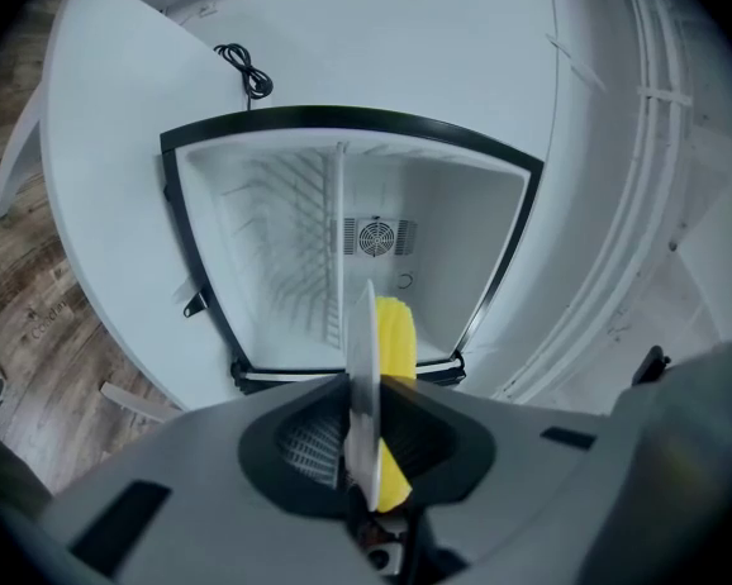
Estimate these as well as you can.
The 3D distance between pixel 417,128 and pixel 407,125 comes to 10 millimeters.
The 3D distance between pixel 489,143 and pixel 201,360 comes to 484 millimeters.
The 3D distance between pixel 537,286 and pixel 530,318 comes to 457 millimeters.
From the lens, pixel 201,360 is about 237 millimeters away.
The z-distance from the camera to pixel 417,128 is 144 millimeters.
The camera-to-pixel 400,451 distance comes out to 86 millimeters.
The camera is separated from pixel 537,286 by 1333 millimeters.
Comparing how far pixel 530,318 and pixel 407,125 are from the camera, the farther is pixel 530,318.
